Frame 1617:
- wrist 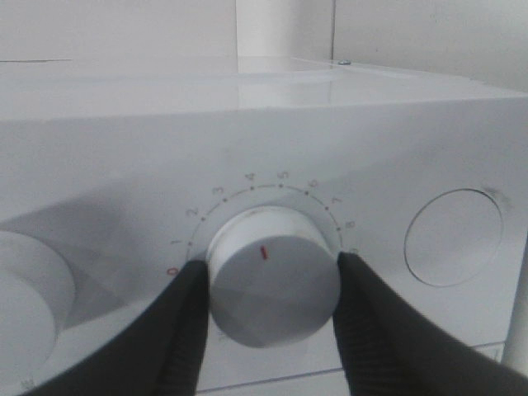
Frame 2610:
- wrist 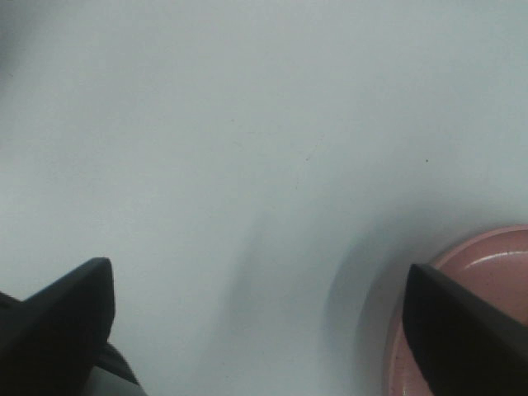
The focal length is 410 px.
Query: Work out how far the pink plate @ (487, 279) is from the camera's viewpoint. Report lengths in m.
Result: 0.277
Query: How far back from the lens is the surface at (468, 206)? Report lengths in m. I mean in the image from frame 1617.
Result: 0.130
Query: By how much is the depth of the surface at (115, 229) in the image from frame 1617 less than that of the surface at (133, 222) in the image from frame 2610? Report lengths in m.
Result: 0.156
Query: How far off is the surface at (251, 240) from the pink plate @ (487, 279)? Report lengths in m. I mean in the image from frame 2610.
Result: 0.160
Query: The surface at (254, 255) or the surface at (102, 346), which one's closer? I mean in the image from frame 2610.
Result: surface at (102, 346)
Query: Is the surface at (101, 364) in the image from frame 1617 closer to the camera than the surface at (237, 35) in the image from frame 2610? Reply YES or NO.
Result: YES
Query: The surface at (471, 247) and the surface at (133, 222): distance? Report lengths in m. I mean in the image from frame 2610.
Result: 0.218
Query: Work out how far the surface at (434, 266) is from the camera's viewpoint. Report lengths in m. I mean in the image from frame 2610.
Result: 0.262
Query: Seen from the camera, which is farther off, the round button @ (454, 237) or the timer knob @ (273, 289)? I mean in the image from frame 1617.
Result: round button
